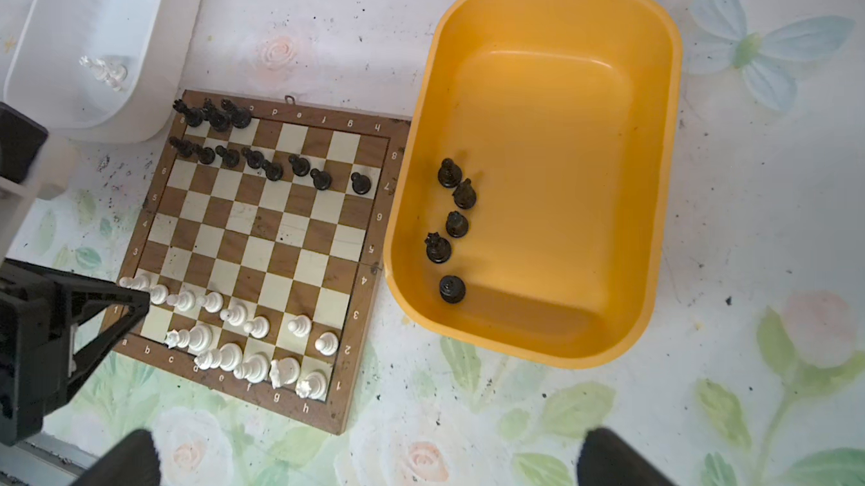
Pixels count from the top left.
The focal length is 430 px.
* **fingertip-to-board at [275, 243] lateral offset:** left by 8 centimeters
* **the yellow plastic tray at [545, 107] left-right relation to gripper:** right
* **the yellow plastic tray range from camera:** 35 centimeters
* **the board offset from the gripper tips along pointing direction:** 26 centimeters
